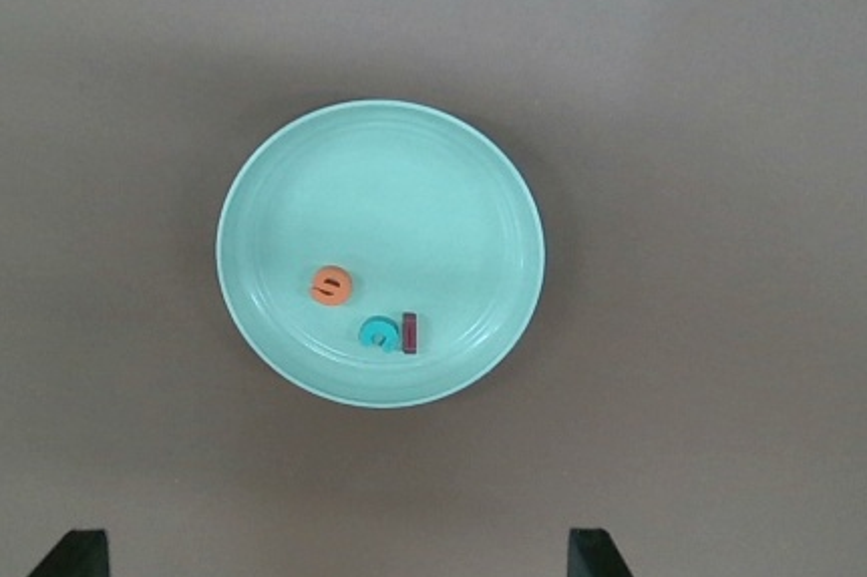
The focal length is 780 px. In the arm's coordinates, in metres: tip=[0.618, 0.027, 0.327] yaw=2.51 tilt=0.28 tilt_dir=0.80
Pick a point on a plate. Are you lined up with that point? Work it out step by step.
Plate: at (387, 191)
Where the gripper would land: (393, 161)
Gap right in the image ~ -0.004 m
Gap up in the image ~ -0.019 m
Image right, in the arm's axes = (cos(yaw), sin(yaw)) = (cos(2.51), sin(2.51)) = (-0.807, 0.590)
Image up, in the arm's axes = (-sin(yaw), cos(yaw)) = (-0.590, -0.807)
Move = gap right * image right + gap up * image up = -0.004 * (-0.807, 0.590) + (-0.019) * (-0.590, -0.807) = (0.014, 0.013) m
Goal = tip + move = (0.618, 0.027) + (0.014, 0.013) = (0.632, 0.040) m
Distance to move = sqrt(0.014**2 + 0.013**2) = 0.019 m
Lined up (within 0.02 m)? 0.019 < 0.02, so yes
